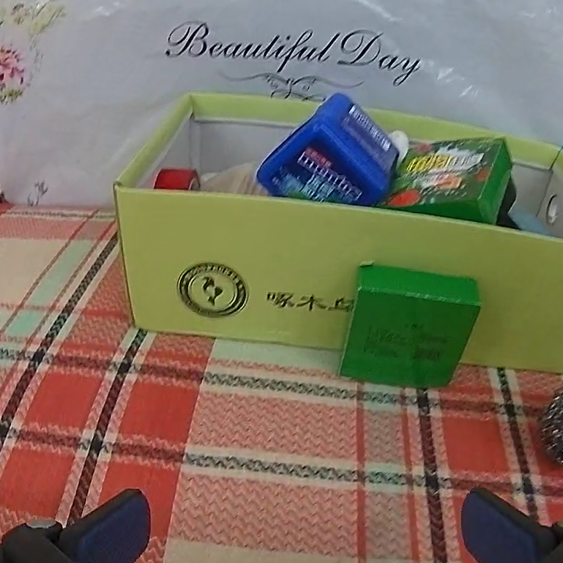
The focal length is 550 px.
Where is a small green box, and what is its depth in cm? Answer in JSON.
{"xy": [411, 324], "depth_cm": 25.5}
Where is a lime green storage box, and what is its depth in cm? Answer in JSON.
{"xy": [211, 264], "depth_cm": 26.0}
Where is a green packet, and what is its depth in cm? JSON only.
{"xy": [460, 179], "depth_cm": 25.3}
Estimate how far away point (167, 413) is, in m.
0.26
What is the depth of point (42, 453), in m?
0.23
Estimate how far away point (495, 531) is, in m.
0.12
